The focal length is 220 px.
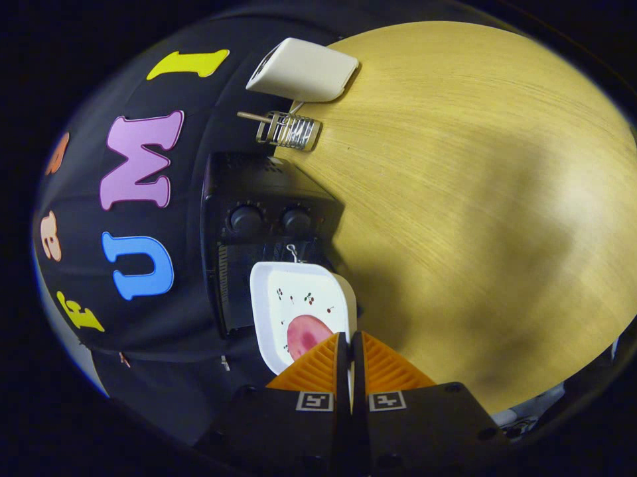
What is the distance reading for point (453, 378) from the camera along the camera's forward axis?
0.165 metres

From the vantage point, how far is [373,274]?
27.1 centimetres

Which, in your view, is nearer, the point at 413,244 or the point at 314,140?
the point at 413,244

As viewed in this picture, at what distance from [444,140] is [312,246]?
237mm

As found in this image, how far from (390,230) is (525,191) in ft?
0.521

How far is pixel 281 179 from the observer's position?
30.5 centimetres

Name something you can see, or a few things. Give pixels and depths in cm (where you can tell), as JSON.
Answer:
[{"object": "wooden tabletop", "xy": [487, 198], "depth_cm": 14.3}, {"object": "dish", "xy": [298, 298]}, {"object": "black toaster oven", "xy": [262, 212], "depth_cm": 25.3}, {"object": "cream box", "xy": [304, 69]}, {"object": "wire rack", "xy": [288, 129]}]

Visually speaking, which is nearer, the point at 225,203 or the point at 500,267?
the point at 500,267

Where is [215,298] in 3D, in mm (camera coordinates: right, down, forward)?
(-171, 107, 314)

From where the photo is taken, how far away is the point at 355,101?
0.286 m

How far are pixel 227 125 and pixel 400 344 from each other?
757 millimetres

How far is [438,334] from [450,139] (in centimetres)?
24.0

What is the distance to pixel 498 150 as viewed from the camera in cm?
12.5

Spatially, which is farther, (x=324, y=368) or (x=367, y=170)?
(x=367, y=170)

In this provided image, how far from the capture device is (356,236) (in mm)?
296

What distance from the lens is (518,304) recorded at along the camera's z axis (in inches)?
4.69

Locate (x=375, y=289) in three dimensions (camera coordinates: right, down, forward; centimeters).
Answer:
(7.3, 7.8, 27.1)

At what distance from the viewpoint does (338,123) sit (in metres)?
0.324
